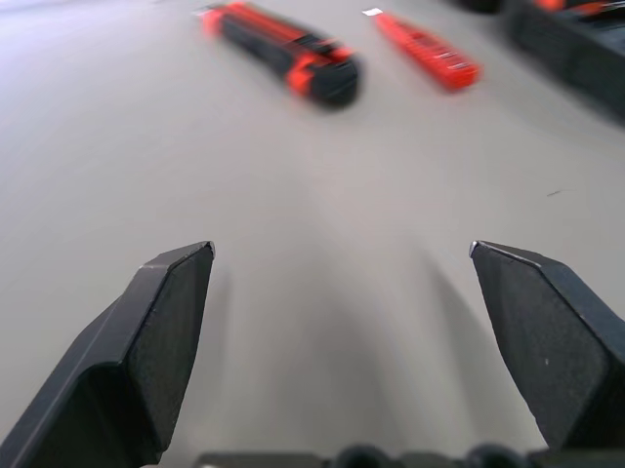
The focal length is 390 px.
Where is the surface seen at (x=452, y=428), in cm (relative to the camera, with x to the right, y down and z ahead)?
(3.6, 5.0, 9.8)

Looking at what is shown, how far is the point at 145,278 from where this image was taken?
2.88 inches

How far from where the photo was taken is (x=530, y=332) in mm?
76

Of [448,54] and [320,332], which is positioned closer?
[320,332]

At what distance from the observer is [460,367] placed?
109mm

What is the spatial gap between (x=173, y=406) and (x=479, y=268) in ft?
0.257

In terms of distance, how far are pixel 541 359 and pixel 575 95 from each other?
0.189 meters

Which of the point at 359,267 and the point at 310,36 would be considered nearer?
the point at 359,267

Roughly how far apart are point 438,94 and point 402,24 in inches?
2.78

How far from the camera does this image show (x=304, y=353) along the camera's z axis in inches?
4.36

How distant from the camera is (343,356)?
0.111 m

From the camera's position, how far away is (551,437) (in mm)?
68

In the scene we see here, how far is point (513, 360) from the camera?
82 millimetres

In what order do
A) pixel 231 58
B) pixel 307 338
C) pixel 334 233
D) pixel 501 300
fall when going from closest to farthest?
pixel 501 300, pixel 307 338, pixel 334 233, pixel 231 58

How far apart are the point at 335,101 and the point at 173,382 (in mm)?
159

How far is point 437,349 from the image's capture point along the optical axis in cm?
11.2

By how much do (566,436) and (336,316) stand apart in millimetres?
66

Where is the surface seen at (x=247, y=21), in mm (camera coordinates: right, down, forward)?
(-37, -122, 219)

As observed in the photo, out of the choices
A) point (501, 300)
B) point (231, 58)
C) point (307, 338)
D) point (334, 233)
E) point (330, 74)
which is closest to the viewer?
point (501, 300)

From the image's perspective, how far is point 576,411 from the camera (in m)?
0.063

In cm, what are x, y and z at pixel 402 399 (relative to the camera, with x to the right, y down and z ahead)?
(2.4, 4.4, 10.3)

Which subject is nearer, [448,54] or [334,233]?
[334,233]

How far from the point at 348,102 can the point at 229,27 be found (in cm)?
9.2
